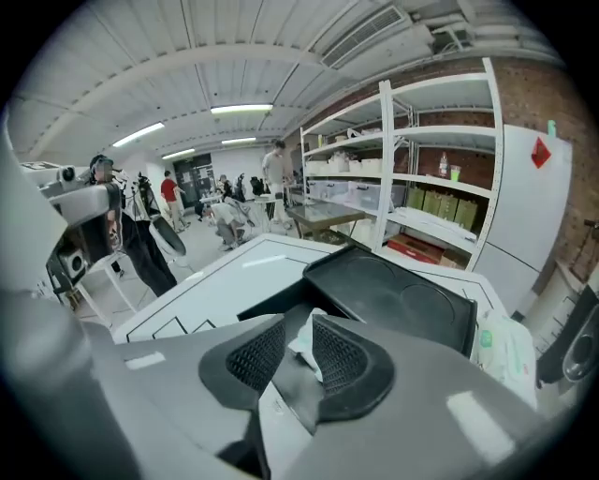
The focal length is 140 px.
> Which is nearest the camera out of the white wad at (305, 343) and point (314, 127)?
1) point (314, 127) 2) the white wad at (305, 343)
2) the white wad at (305, 343)
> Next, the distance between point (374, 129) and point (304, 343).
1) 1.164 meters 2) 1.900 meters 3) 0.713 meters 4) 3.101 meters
2) 1.900 meters
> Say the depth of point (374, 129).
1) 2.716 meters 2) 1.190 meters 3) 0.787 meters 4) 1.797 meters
2) 1.190 meters
